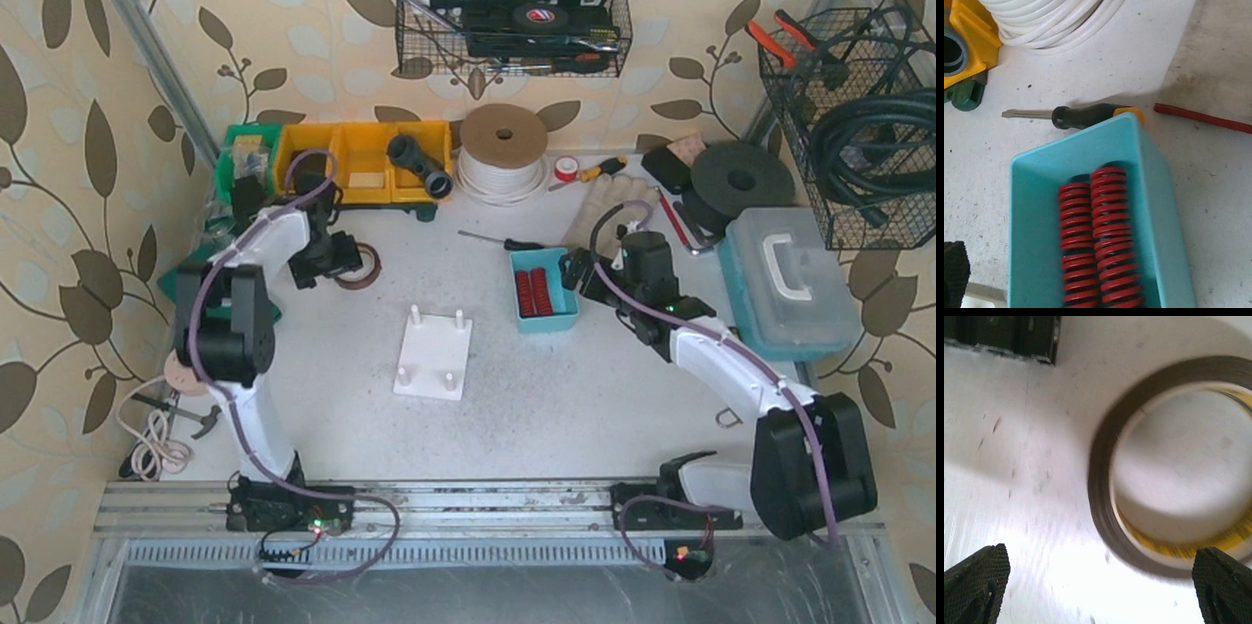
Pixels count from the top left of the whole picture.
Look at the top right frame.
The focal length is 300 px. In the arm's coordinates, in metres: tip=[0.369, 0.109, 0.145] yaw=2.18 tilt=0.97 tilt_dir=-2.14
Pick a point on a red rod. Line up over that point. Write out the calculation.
Red rod: at (1243, 128)
Where the gripper would land: (1202, 265)
Error right in the picture ≈ 0.042 m
Error up in the picture ≈ 0.088 m
Picture right, in the arm's axes = (cos(yaw), sin(yaw)) = (cos(2.18), sin(2.18)) = (-0.572, 0.820)
Picture up, in the arm's axes = (-sin(yaw), cos(yaw)) = (-0.820, -0.572)
Move = error right × picture right + error up × picture up = 0.042 × (-0.572, 0.820) + 0.088 × (-0.820, -0.572) = (-0.096, -0.016) m
Target = tip + move = (0.369, 0.109) + (-0.096, -0.016) = (0.273, 0.093) m
Length of the move = √((-0.096)² + (-0.016)²) = 0.097 m
Already lined up (within 0.02 m)? 0.097 ≥ 0.02, so no
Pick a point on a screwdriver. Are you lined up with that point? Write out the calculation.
Screwdriver: at (1083, 115)
Where the gripper would land: (1202, 265)
Error right in the picture ≈ -0.085 m
Error up in the picture ≈ 0.128 m
Picture right, in the arm's axes = (cos(yaw), sin(yaw)) = (cos(2.18), sin(2.18)) = (-0.572, 0.820)
Picture up, in the arm's axes = (-sin(yaw), cos(yaw)) = (-0.820, -0.572)
Move = error right × picture right + error up × picture up = -0.085 × (-0.572, 0.820) + 0.128 × (-0.820, -0.572) = (-0.056, -0.143) m
Target = tip + move = (0.369, 0.109) + (-0.056, -0.143) = (0.313, -0.034) m
Length of the move = √((-0.056)² + (-0.143)²) = 0.154 m
Lined up (within 0.02 m)? 0.154 ≥ 0.02, so no
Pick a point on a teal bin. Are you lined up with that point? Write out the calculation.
Teal bin: at (1032, 274)
Where the gripper would land: (1202, 265)
Error right in the picture ≈ -0.106 m
Error up in the picture ≈ -0.007 m
Picture right, in the arm's axes = (cos(yaw), sin(yaw)) = (cos(2.18), sin(2.18)) = (-0.572, 0.820)
Picture up, in the arm's axes = (-sin(yaw), cos(yaw)) = (-0.820, -0.572)
Move = error right × picture right + error up × picture up = -0.106 × (-0.572, 0.820) + (-0.007) × (-0.820, -0.572) = (0.066, -0.083) m
Target = tip + move = (0.369, 0.109) + (0.066, -0.083) = (0.435, 0.026) m
Length of the move = √(0.066² + (-0.083)²) = 0.106 m
Lined up (within 0.02 m)? 0.106 ≥ 0.02, so no
